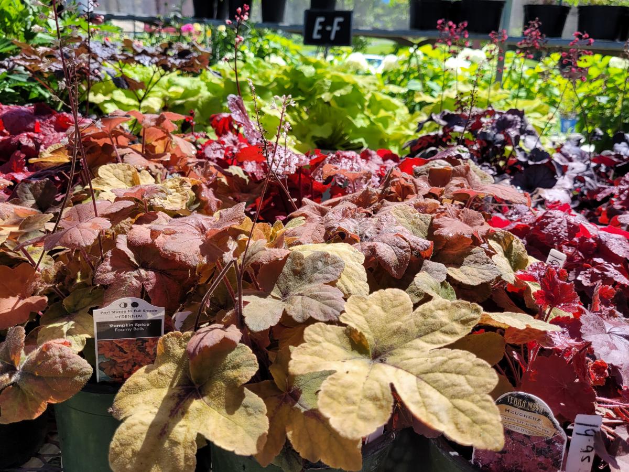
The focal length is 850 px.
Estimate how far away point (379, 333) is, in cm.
106.3
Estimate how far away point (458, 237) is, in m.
1.24
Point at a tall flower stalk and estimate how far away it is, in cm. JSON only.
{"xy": [450, 47], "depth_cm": 214.6}
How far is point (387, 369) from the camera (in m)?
1.03
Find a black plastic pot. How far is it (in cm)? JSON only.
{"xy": [548, 18], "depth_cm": 343.2}
